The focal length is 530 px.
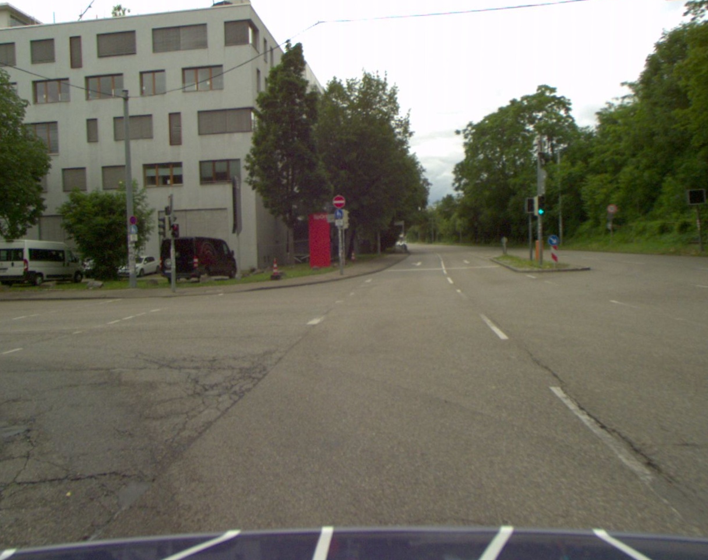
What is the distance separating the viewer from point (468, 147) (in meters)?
78.2

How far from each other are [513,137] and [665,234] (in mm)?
37057

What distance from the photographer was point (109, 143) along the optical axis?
41.8 meters

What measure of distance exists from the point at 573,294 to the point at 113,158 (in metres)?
38.9

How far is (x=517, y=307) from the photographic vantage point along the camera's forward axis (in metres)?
12.3

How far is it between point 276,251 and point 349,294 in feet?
97.9

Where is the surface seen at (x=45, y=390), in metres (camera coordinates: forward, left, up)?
(7.18, 4.29, -1.52)

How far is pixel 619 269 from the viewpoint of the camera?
22132 mm

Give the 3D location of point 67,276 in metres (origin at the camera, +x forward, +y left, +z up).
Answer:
(29.42, 16.39, 0.24)

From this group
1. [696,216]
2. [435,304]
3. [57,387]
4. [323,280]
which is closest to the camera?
[57,387]

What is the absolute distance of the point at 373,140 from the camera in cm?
3785

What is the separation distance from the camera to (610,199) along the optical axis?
4415 centimetres

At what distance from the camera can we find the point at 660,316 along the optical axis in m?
10.1

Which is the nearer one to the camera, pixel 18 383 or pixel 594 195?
pixel 18 383

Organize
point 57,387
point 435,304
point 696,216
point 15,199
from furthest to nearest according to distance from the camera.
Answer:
1. point 696,216
2. point 15,199
3. point 435,304
4. point 57,387

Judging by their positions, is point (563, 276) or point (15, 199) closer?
point (563, 276)

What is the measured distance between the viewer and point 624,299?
12822 millimetres

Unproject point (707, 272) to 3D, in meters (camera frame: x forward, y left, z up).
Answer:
(18.77, -11.98, 0.28)

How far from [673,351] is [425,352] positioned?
10.6ft

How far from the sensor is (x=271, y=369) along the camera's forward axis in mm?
7775

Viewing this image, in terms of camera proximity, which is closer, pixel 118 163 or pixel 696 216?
pixel 696 216

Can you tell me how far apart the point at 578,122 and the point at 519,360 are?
64.0 meters

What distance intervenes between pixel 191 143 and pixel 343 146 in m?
12.5
